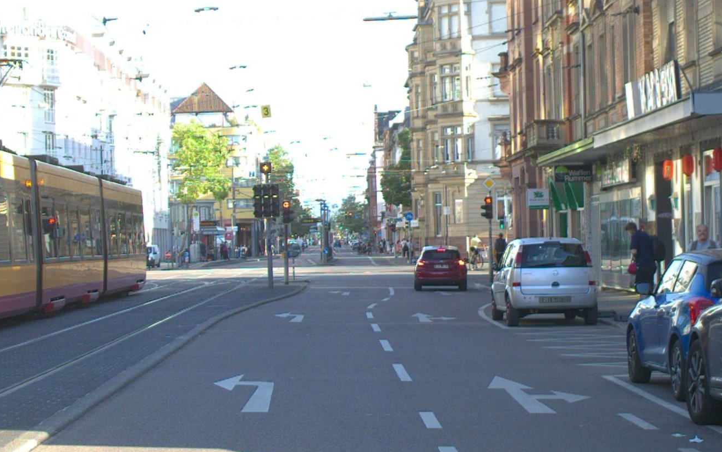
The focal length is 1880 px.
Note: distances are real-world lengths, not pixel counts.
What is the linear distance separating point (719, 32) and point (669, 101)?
1718 mm

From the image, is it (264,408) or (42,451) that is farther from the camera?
(264,408)

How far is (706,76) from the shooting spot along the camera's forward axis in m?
40.1

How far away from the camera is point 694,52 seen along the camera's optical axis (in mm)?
41641

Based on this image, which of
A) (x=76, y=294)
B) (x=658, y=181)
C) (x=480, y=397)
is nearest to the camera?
(x=480, y=397)

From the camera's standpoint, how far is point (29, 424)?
16.7 m

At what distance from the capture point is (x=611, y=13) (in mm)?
53828

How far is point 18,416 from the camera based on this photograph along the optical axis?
57.4 ft

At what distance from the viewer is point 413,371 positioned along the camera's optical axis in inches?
934

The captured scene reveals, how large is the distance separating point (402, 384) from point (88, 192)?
74.5 ft

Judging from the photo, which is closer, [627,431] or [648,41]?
[627,431]

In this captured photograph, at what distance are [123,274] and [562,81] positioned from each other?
76.0 feet

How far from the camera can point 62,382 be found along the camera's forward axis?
22.1m

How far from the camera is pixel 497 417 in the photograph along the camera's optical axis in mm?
17678

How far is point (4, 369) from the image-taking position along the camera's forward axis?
81.0 ft

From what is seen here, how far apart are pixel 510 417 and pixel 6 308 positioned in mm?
16138

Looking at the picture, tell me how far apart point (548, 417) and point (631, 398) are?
100 inches

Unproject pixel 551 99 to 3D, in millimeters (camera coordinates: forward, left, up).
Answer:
(70598, -7128, 4687)

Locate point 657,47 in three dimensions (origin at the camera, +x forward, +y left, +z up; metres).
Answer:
(45.23, -7.07, 4.23)

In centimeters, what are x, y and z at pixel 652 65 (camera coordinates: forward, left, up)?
(4656, -716, 391)

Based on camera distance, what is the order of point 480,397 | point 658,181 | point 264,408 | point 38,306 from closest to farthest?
point 264,408, point 480,397, point 38,306, point 658,181

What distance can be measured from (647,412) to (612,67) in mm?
37397

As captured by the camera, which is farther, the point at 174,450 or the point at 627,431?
the point at 627,431
